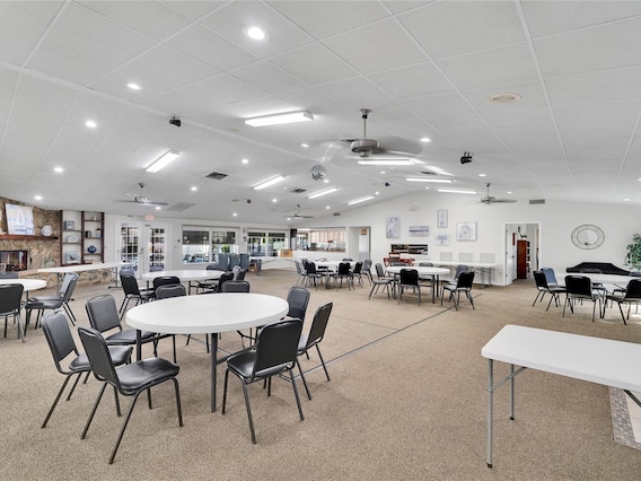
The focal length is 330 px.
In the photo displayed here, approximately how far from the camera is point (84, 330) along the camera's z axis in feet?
6.89

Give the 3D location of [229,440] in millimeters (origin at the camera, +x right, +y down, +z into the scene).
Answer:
(-640, 1406, 2309)

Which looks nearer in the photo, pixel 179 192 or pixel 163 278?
pixel 163 278

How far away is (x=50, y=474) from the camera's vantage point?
1944 millimetres

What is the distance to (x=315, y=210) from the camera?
14647mm

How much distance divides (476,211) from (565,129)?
8.47 m

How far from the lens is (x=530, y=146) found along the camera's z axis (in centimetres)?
456

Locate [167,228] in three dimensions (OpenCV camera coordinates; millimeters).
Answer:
(-5944, -460, 12708)

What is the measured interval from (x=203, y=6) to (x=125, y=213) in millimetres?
10950

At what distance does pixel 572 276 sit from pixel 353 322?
4.45m

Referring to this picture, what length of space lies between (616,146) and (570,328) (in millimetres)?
3106

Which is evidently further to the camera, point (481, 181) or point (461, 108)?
point (481, 181)

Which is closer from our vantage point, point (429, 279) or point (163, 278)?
point (163, 278)

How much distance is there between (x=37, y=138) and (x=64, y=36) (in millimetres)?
3425

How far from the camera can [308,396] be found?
291cm

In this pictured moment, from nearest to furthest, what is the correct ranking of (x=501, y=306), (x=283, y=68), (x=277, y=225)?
1. (x=283, y=68)
2. (x=501, y=306)
3. (x=277, y=225)

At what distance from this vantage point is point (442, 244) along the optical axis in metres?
12.4

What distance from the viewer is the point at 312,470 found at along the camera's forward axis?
6.70ft

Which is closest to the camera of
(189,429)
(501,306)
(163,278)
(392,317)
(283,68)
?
(189,429)

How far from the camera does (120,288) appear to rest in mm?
9430

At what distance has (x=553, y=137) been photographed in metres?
4.06

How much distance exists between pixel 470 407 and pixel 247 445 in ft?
6.14

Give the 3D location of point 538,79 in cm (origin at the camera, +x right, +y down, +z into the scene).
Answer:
(173, -128, 267)
